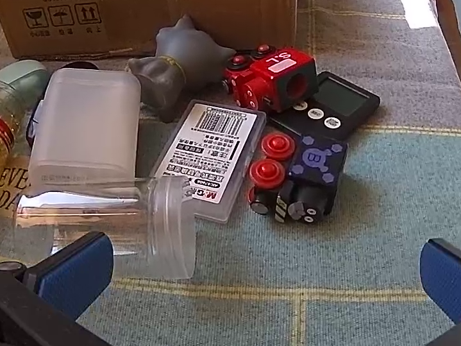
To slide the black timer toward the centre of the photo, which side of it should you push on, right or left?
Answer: right
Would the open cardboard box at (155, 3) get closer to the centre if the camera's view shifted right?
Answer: no
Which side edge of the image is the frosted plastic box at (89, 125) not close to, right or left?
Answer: right
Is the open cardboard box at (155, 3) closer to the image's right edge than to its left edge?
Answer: no
